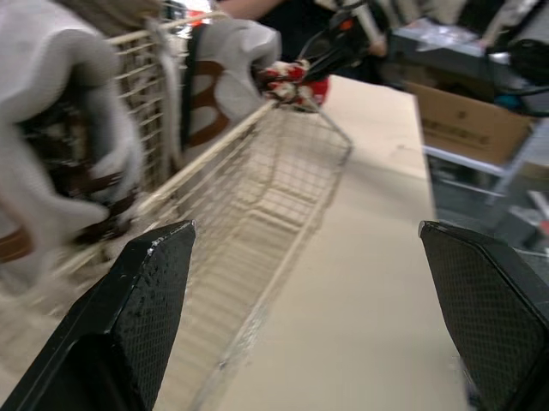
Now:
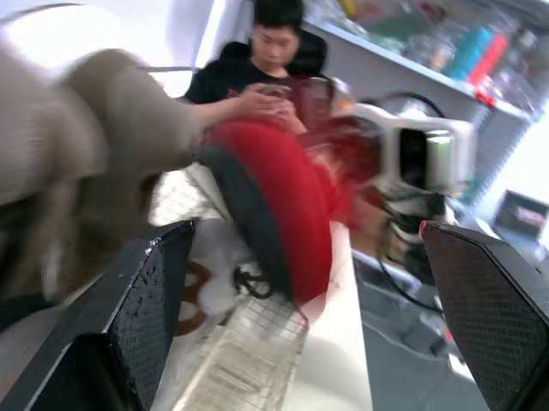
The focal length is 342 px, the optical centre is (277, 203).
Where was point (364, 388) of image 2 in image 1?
hidden
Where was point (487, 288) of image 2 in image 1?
on the gripper
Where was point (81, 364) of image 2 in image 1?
on the gripper
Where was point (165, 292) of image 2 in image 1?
on the gripper
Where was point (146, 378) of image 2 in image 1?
on the gripper
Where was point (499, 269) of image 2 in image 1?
on the gripper
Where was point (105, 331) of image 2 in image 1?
on the gripper
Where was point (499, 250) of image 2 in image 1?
on the gripper
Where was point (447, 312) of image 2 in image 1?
on the gripper
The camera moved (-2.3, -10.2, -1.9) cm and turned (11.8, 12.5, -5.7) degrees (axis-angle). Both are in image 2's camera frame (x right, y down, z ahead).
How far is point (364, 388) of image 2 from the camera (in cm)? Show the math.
Same point in image 1: hidden, so can't triangulate
Depth ≈ 41.0 cm
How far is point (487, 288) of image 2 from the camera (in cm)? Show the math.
Same point in image 1: it moves with the camera, so can't triangulate
Depth ≈ 7.1 cm
